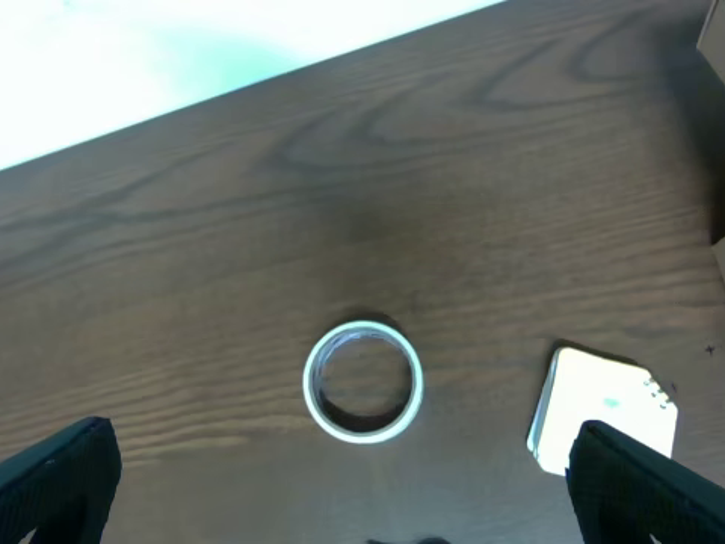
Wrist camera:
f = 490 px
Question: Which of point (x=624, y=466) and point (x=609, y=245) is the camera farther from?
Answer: point (x=609, y=245)

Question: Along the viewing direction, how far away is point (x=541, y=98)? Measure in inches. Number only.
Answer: 17.8

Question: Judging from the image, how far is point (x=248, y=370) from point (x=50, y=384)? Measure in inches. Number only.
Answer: 7.6

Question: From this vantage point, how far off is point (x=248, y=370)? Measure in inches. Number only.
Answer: 16.2

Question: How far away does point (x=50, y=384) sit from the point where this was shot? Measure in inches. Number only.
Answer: 17.1

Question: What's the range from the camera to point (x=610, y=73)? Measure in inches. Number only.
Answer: 17.7

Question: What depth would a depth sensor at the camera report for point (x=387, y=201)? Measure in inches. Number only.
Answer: 17.4

